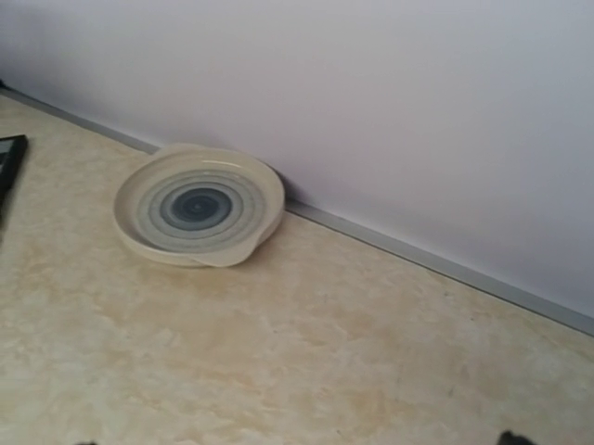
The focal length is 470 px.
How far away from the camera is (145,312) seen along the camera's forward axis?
1.358 feet

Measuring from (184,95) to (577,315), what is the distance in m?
0.513

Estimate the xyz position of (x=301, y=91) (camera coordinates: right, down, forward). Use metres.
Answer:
(0.009, -0.135, 0.477)

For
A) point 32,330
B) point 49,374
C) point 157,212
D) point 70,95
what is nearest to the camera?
point 49,374

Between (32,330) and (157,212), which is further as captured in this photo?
(157,212)

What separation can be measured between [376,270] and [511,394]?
17.2cm

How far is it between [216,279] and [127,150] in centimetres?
26.9

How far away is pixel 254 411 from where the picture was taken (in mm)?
347

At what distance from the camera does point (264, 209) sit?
1.669 feet

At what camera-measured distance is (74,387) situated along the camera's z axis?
353 mm

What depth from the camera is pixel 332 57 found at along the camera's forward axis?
0.436 meters

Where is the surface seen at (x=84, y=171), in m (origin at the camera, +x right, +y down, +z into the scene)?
(-0.266, -0.067, 0.576)

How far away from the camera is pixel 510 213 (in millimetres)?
426

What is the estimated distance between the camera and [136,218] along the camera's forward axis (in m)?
0.495

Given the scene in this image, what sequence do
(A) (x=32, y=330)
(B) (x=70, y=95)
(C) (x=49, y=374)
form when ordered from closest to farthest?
(C) (x=49, y=374) → (A) (x=32, y=330) → (B) (x=70, y=95)

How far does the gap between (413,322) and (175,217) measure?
266mm

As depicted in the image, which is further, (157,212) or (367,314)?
(157,212)

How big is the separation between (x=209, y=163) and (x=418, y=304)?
0.295m

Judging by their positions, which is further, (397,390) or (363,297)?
(363,297)

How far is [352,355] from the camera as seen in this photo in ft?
1.272

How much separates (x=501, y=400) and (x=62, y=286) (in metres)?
0.411

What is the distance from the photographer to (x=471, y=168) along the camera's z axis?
0.424 m

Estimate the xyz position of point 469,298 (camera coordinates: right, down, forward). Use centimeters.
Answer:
(17.0, 7.3, 43.6)
